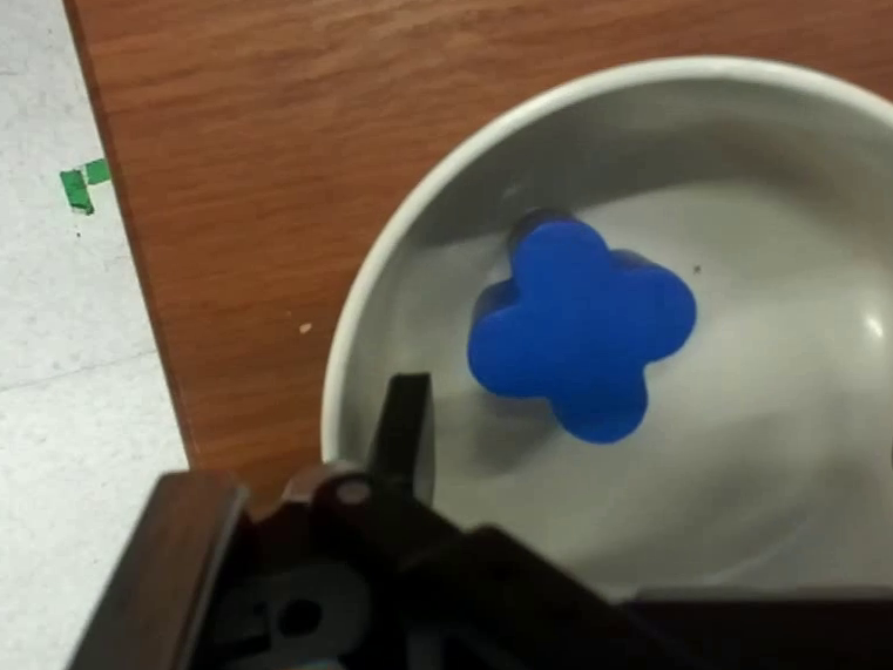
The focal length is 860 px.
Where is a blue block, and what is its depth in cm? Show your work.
Location: (581, 326)
Edge pixels: (496, 285), (646, 367)
Size in the image = sqrt((646 - 496)**2 + (367 - 285)**2) = 171 px
True size ~ 3.6 cm
Depth = focal length * true size / size in the image = 860 * 3.6 / 171 = 18.1 cm
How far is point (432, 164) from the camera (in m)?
0.206
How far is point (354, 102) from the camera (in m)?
0.203
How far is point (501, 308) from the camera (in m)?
0.173
